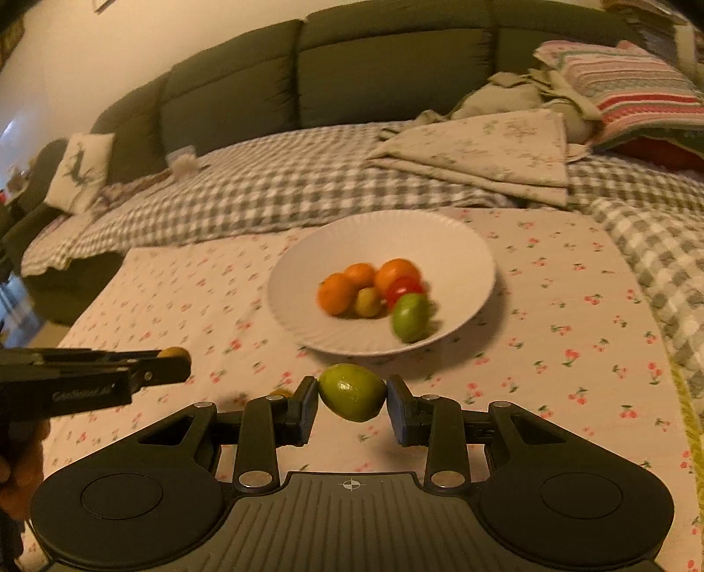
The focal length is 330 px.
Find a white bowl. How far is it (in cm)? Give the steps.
Position in the image: (462, 246)
Opposite edges: (272, 317), (491, 251)
Apparent size = sqrt((491 - 272)^2 + (317 - 251)^2) = 229 px
True size ≈ 20.6 cm
Distance from the camera = focal length * true size / apparent size = 330 * 20.6 / 229 = 29.7 cm
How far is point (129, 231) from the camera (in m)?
0.569
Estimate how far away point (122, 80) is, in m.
1.012
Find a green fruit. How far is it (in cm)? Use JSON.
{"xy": [352, 392], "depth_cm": 13.0}
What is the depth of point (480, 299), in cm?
24.3
